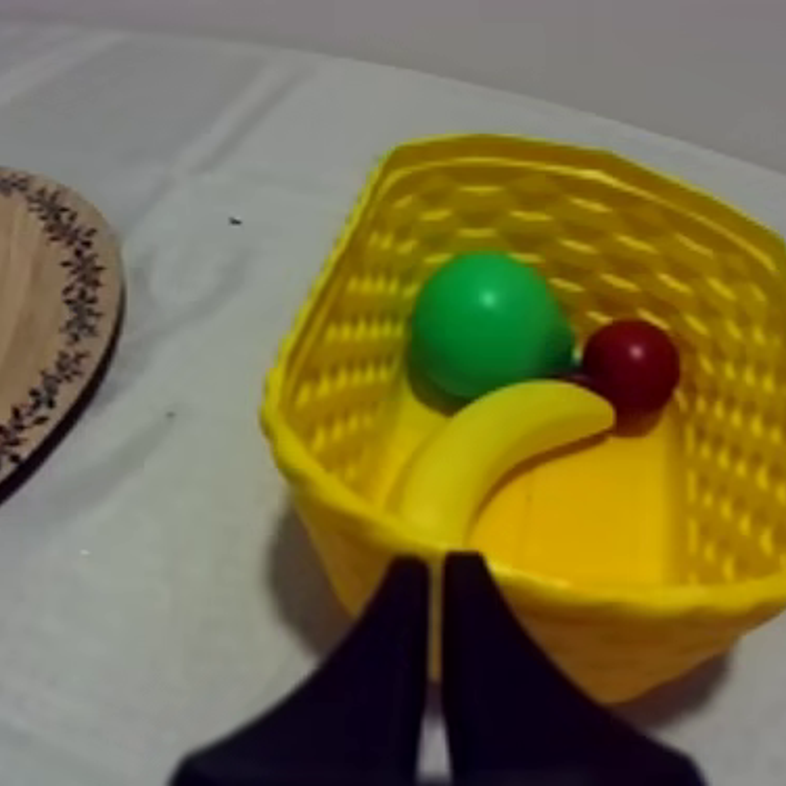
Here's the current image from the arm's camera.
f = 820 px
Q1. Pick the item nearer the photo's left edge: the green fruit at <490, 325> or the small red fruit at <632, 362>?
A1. The green fruit.

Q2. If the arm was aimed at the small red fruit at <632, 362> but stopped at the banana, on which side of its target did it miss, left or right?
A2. Left.

